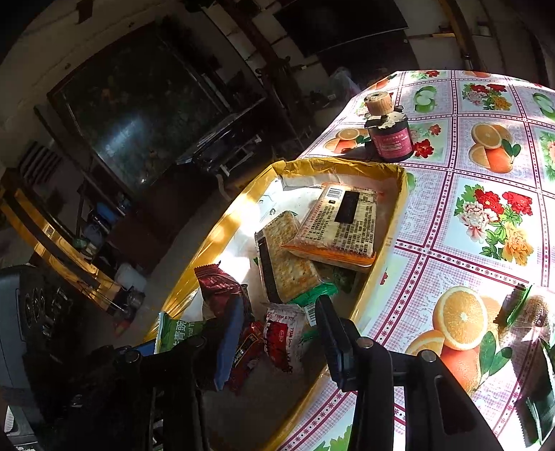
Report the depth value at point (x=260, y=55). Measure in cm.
approx. 224.6 cm
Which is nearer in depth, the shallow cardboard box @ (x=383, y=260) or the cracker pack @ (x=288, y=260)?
the shallow cardboard box
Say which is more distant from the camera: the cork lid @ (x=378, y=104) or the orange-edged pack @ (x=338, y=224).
the cork lid
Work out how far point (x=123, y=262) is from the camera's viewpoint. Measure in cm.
approx. 228.1 cm
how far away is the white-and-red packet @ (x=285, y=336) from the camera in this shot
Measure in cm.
approx. 14.1 cm
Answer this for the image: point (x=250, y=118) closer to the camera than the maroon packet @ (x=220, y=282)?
no
